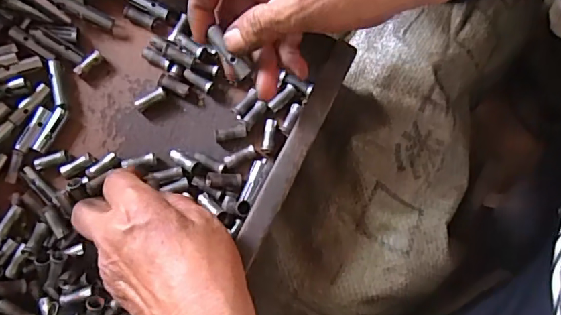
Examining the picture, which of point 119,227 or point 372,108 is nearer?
point 119,227

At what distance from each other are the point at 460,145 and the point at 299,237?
0.149 metres

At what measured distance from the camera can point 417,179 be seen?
0.385 m

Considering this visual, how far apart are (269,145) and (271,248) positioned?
0.264 ft

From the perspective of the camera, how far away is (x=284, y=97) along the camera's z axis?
1.249 ft

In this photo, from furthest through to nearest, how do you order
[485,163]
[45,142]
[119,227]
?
[485,163], [45,142], [119,227]

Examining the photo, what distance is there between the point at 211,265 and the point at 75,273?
0.455 ft

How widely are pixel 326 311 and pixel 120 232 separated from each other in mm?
172

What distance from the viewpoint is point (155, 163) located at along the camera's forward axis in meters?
0.364

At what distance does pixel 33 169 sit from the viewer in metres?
0.353

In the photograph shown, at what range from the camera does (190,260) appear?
252 mm

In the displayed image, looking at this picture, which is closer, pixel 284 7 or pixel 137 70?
pixel 284 7

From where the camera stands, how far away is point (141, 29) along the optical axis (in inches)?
15.30

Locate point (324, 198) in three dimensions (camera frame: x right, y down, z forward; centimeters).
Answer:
(3.4, 3.3, 38.4)

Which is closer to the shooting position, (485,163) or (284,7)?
(284,7)

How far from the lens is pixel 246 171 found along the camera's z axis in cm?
37.6

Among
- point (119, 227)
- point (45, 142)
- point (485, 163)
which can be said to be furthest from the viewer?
point (485, 163)

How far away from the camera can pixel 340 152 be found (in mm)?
391

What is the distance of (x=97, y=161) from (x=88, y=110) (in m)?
0.043

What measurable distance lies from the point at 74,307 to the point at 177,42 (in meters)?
0.208

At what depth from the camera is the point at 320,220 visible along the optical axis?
0.381m

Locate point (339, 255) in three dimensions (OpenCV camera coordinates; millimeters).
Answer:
(44, 74, 367)

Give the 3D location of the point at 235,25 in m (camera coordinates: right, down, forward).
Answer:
(-0.028, -0.080, 0.293)
